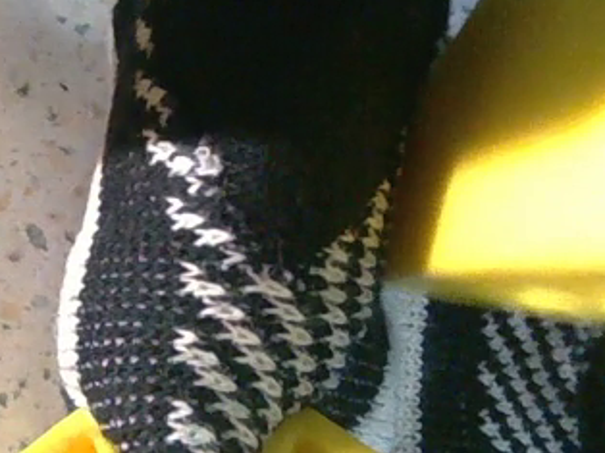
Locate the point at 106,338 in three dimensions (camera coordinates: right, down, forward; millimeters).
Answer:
(-22, 12, 82)

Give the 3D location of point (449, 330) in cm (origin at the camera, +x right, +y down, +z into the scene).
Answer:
(2.3, 1.7, 12.8)

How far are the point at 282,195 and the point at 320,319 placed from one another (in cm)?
1.5

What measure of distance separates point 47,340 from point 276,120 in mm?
55

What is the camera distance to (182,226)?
0.266 feet

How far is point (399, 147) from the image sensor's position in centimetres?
9.4

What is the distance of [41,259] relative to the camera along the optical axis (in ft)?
0.375

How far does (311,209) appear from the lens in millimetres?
84

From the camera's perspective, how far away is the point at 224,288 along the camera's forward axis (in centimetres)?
8.0

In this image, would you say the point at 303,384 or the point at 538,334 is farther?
the point at 538,334

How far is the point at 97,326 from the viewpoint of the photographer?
84 millimetres

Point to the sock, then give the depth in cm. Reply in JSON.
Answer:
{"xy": [228, 272], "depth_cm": 8.0}

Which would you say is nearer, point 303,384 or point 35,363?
point 303,384

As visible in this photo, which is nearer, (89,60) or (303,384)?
(303,384)

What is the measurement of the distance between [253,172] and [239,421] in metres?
0.026

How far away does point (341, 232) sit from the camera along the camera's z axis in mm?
87

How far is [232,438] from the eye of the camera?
0.078 meters
